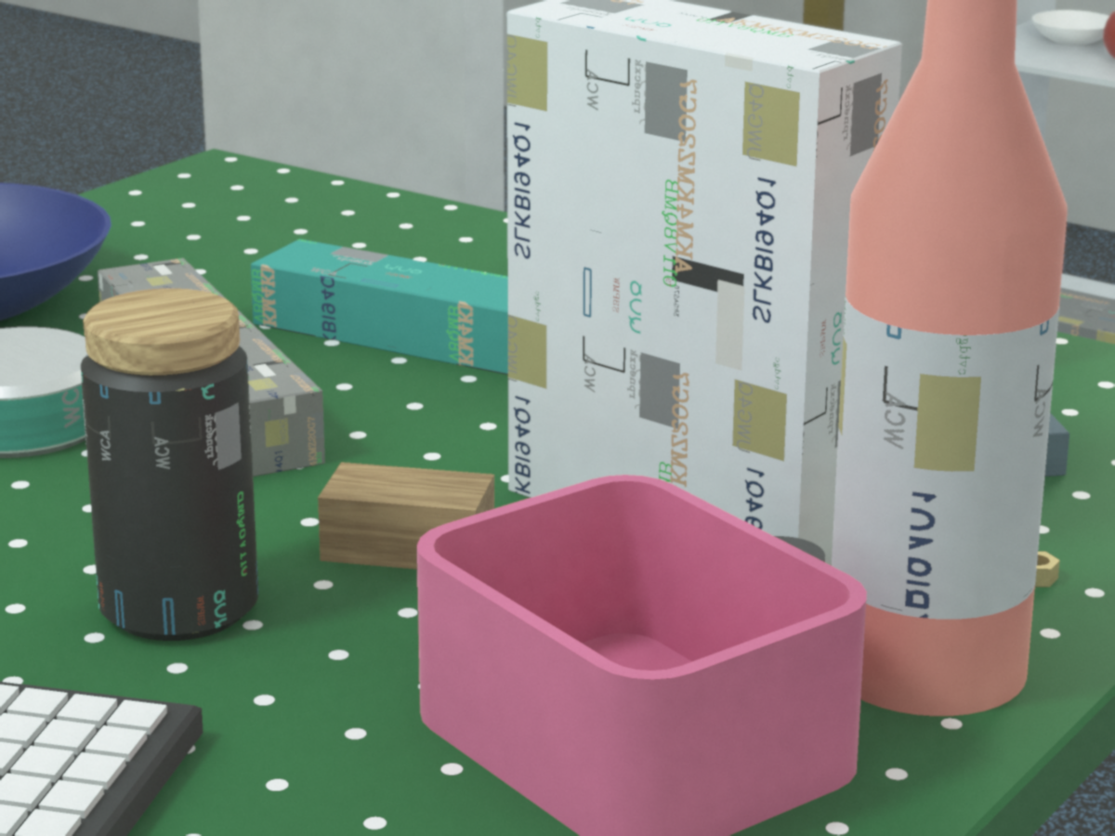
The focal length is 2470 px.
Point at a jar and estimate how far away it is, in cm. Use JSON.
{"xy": [169, 463], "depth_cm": 92.7}
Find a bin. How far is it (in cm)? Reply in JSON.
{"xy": [647, 612], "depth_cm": 95.7}
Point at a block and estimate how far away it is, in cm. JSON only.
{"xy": [393, 510], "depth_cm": 101.4}
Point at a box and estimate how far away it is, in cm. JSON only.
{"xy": [685, 249], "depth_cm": 99.0}
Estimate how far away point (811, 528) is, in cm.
100.5
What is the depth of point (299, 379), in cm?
111.8
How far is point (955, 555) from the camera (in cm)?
88.5
